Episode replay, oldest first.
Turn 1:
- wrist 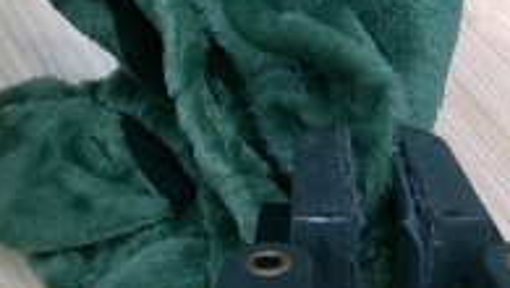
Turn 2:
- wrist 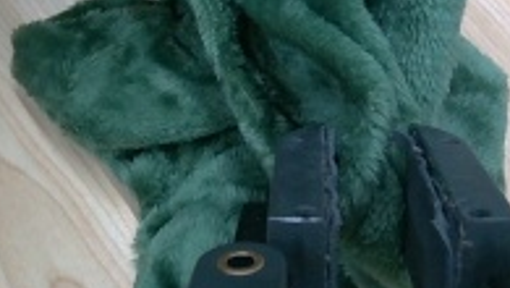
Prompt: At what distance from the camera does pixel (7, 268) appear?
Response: ~0.19 m.

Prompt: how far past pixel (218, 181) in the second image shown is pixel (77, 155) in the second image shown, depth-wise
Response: ~0.04 m.

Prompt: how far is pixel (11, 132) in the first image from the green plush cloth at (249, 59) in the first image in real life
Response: ~0.10 m.

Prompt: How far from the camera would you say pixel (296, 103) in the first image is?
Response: ~0.12 m.

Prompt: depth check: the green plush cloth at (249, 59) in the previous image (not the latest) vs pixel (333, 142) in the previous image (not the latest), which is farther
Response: The green plush cloth at (249, 59) in the previous image (not the latest).

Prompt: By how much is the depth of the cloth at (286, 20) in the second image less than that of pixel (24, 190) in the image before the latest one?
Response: 0.07 m.

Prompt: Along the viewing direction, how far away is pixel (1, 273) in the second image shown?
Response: ~0.19 m.

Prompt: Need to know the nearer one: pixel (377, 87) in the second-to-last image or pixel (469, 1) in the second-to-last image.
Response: Pixel (377, 87) in the second-to-last image.

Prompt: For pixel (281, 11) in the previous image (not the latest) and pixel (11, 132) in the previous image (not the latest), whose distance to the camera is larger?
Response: Pixel (11, 132) in the previous image (not the latest).

